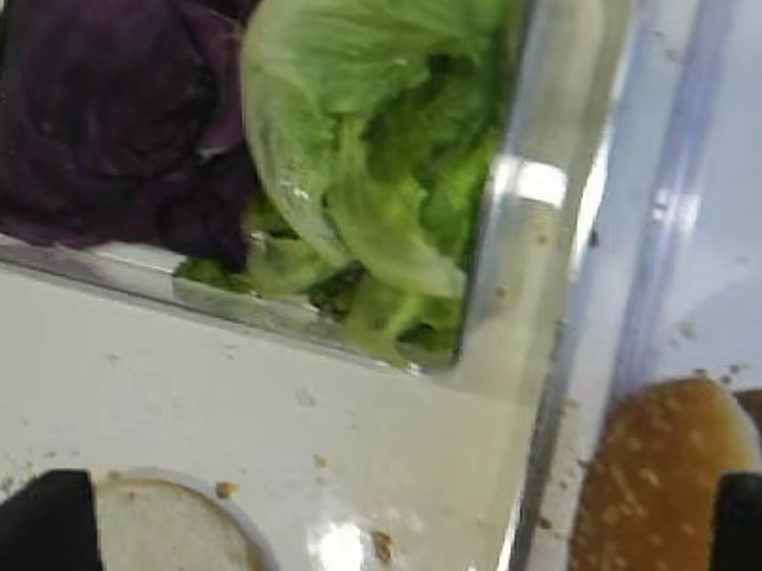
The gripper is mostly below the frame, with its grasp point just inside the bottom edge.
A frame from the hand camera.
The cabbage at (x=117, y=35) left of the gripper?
yes
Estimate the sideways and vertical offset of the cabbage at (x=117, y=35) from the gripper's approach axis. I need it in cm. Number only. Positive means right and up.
(-8.7, 4.1)
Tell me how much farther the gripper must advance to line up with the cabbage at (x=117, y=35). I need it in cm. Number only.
19.6
